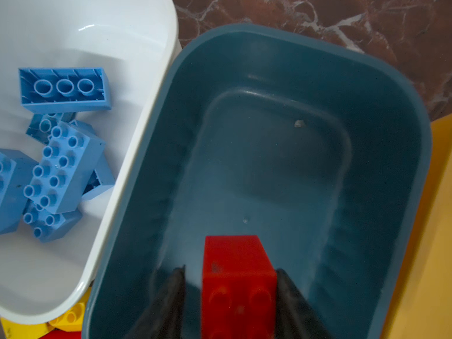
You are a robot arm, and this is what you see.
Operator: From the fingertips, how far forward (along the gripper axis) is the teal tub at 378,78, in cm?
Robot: It's 6.8 cm.
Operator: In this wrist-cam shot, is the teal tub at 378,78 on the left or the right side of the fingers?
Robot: My answer: right.
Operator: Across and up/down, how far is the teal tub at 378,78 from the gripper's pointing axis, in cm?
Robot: The gripper should go 9.2 cm to the right and 7.8 cm up.
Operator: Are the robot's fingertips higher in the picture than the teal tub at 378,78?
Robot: No.
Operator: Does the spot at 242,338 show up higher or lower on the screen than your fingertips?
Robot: The spot at 242,338 is lower in the image.
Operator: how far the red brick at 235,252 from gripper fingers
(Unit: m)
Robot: About 0.012 m.
